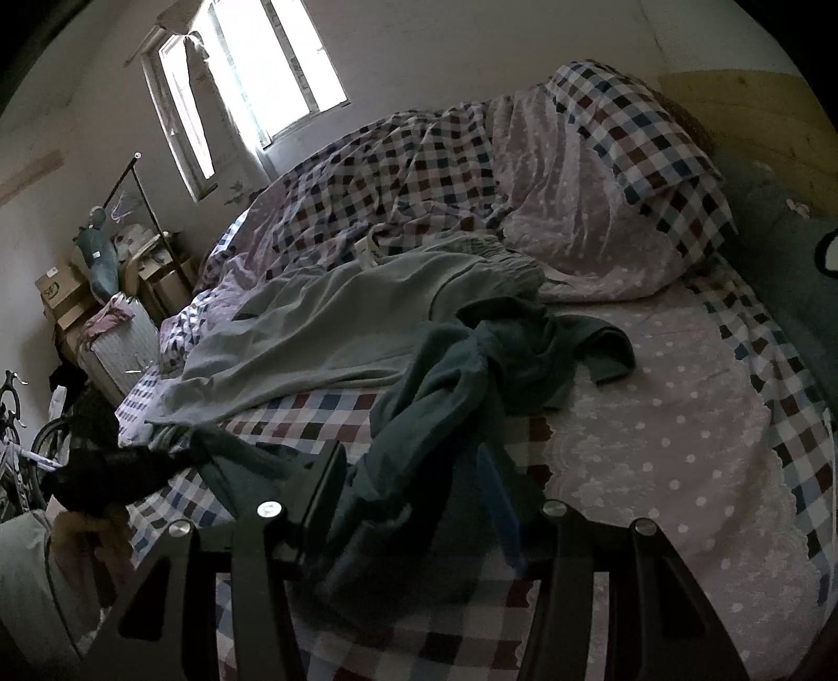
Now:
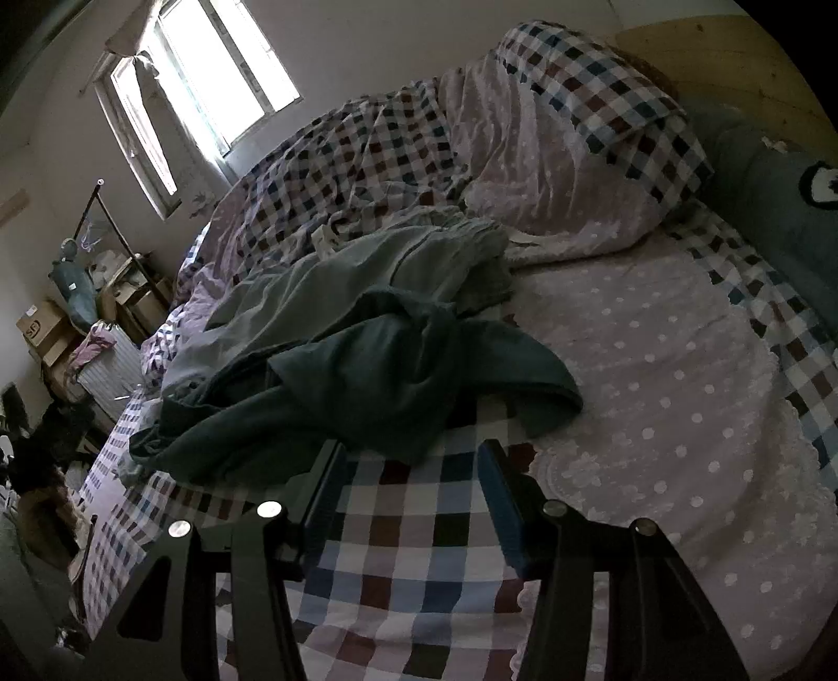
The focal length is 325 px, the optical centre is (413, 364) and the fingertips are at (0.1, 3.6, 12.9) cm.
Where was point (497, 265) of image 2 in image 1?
[531, 299]
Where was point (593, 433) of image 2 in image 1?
[600, 461]
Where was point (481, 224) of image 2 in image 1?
[521, 261]
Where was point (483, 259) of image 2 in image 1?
[520, 292]
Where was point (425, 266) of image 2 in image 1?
[467, 292]
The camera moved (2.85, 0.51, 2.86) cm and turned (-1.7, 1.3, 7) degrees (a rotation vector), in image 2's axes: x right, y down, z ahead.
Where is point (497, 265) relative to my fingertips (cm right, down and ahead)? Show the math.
Match in image 1: (531, 299)
Lens distortion: too large to triangulate
Estimated depth ≈ 32.6 cm
Right of the camera ≈ 8.9 cm
Down from the camera ≈ -10.5 cm
Offset = (right, down, depth) - fingertips = (8.9, -10.5, 32.6) - (0.1, 3.6, 12.9) = (8.8, -14.1, 19.7) cm
Would the fingertips close on that exact spot? no
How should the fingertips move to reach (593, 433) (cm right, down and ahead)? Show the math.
Match in image 1: (600, 461)
Lens distortion: too large to triangulate
Estimated depth ≈ 19.5 cm
Right of the camera ≈ 12.3 cm
Down from the camera ≈ 4.7 cm
Offset = (right, down, depth) - fingertips = (12.3, 4.7, 19.5) - (0.1, 3.6, 12.9) = (12.2, 1.1, 6.6) cm
Would the fingertips close on that exact spot? no
